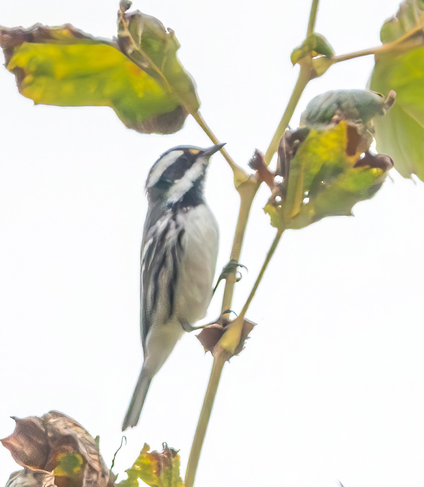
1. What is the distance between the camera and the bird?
369 millimeters
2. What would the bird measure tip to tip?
113 millimeters
